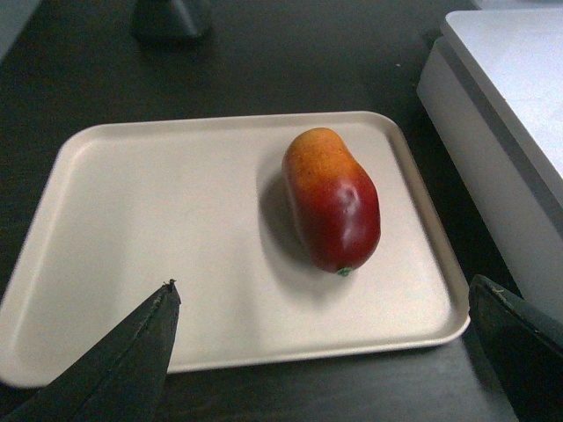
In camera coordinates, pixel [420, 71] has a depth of 39 cm.
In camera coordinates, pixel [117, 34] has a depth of 42 cm.
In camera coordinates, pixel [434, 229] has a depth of 27 cm.
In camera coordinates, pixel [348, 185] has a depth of 22 cm.
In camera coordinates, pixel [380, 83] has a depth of 38 cm.
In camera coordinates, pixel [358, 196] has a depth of 22 cm.
